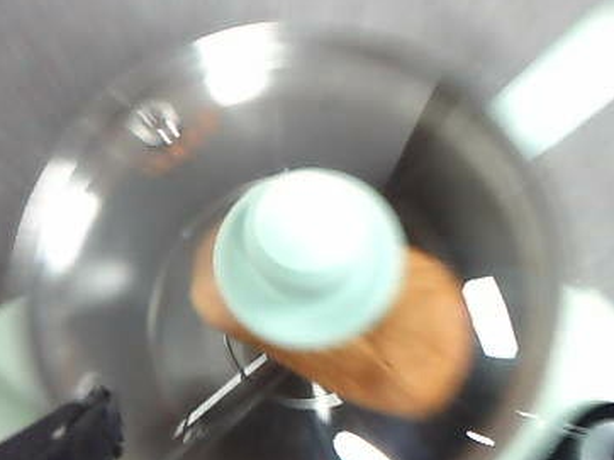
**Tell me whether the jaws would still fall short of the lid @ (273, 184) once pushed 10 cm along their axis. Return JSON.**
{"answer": false}

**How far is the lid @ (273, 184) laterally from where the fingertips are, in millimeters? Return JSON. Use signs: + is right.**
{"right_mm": -28}

